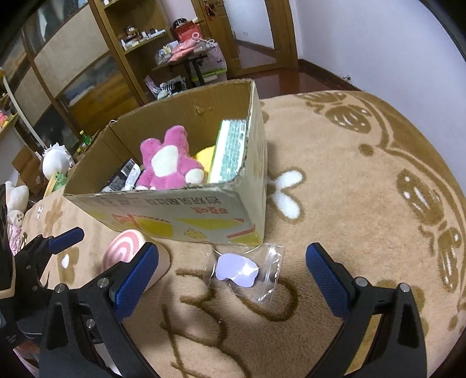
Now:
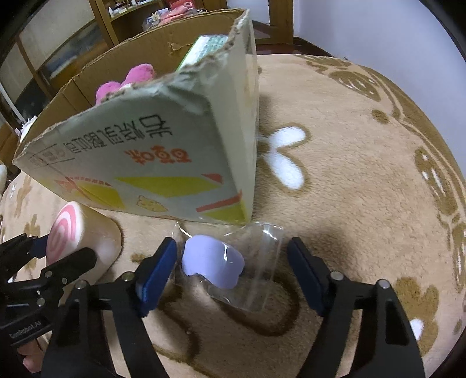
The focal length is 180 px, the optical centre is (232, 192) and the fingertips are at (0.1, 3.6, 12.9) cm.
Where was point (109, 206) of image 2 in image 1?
[157, 235]
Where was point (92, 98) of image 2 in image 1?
[131, 145]
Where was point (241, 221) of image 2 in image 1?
[255, 243]
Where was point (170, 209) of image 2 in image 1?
[209, 237]
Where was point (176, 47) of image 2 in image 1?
[201, 110]
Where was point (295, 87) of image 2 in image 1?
[295, 132]
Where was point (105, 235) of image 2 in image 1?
[159, 255]
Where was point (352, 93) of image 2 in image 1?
[343, 131]
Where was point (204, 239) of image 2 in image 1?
[232, 256]
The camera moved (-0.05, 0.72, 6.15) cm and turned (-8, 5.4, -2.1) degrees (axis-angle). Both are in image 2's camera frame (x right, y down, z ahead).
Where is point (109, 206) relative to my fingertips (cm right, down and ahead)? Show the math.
In image 1: (157, 235)
Lens distortion: too large to triangulate
Depth by eye ≈ 13.1 cm
Right of the camera ≈ -10.7 cm
Down from the camera ≈ 1.2 cm
Offset = (right, down, depth) − fingertips = (-10.7, 1.2, 13.1) − (0.1, 3.6, 12.9) = (-10.8, -2.4, 0.2) cm
Between the fingers? no
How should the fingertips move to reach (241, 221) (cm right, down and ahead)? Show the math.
In image 1: (255, 243)
Lens distortion: small
Without the rotation = (255, 243) rotated by (8, -5.4, 2.1) degrees = (236, 217)
Parallax in x = 236 − 241 = -5 px, too small to triangulate
Depth by eye ≈ 11.5 cm
Right of the camera = (x − centre x) × depth ÷ focal length = (241 − 232) × 11.5 ÷ 180 = 0.6 cm
Down from the camera = (y − centre y) × depth ÷ focal length = (221 − 192) × 11.5 ÷ 180 = 1.9 cm
Offset = (right, down, depth) − fingertips = (0.6, 1.9, 11.5) − (0.1, 3.6, 12.9) = (0.5, -1.7, -1.4) cm
Between the fingers? no
